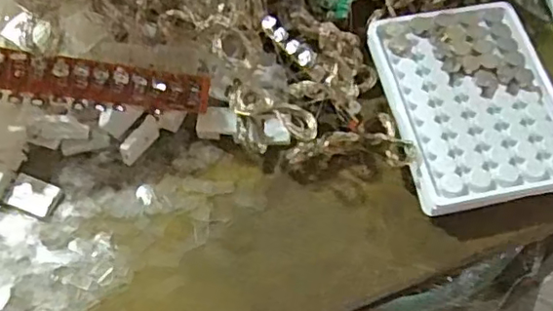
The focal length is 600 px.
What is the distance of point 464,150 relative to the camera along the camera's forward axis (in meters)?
0.33

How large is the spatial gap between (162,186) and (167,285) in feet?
0.19

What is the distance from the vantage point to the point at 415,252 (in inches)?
12.55

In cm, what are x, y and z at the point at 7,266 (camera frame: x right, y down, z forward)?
(-14.1, 5.9, 31.5)

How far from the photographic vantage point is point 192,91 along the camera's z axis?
0.34 m

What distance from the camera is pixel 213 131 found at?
35.1cm

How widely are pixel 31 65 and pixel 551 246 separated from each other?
30.01 inches

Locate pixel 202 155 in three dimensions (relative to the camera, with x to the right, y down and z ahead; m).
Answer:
(-0.043, 0.000, 0.354)

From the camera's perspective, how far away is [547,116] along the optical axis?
0.34 m

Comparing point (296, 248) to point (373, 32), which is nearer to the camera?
point (296, 248)

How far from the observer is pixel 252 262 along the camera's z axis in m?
0.32

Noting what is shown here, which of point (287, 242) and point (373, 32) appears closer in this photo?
point (287, 242)

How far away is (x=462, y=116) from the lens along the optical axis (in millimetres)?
344

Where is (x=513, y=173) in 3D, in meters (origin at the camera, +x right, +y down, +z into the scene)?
(0.131, 0.010, 0.324)

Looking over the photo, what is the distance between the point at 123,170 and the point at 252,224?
82mm

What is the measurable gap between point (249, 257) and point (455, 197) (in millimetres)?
116

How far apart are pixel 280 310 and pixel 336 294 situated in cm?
3.1

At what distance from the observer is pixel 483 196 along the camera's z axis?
1.045 ft

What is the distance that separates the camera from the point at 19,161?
34.3 cm

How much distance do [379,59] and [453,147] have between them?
7.4cm
